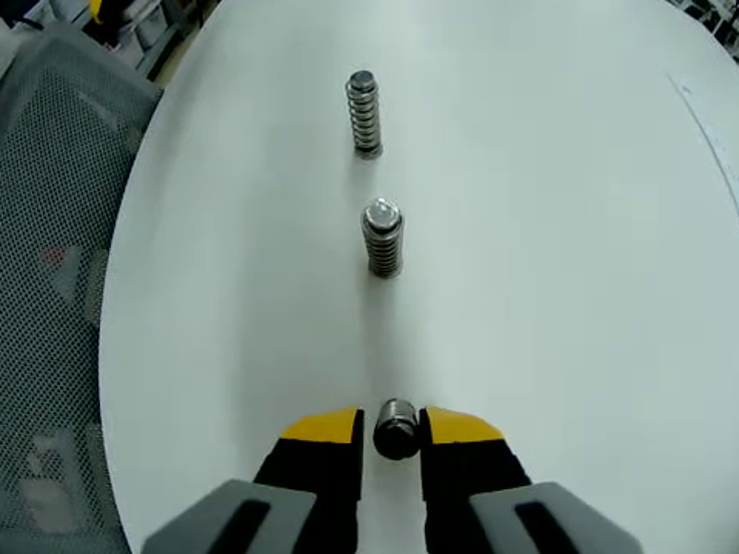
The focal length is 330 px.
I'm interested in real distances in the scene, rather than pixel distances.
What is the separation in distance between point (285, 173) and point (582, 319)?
198 mm

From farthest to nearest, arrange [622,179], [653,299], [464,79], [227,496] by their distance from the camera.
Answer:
[464,79] → [622,179] → [653,299] → [227,496]

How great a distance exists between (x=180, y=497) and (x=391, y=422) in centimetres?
15.8

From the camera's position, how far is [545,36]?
22.6 cm

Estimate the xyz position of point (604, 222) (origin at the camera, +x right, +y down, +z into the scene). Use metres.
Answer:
(0.152, -0.034, 0.169)

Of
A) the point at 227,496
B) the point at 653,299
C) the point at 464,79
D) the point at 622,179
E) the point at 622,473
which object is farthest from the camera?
the point at 464,79

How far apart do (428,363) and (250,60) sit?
0.930 ft

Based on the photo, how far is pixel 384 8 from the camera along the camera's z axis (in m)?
0.244

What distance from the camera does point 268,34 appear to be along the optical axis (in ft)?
0.791

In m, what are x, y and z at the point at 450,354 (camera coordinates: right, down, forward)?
(0.040, 0.039, 0.156)

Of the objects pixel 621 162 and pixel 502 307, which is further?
pixel 621 162

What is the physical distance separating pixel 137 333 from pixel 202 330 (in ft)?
0.180

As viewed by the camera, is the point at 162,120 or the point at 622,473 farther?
the point at 162,120

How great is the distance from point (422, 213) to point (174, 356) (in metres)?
0.168

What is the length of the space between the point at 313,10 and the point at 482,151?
0.812 feet

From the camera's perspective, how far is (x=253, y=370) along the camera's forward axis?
0.160m

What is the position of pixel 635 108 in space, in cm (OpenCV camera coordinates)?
(24.7, -15.6, 19.6)

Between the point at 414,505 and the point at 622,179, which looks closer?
the point at 414,505

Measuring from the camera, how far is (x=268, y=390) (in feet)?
0.513

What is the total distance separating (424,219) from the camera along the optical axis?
6.94 inches

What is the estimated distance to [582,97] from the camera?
19.9cm

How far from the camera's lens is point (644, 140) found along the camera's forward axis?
185 millimetres

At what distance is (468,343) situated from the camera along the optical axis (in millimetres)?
157
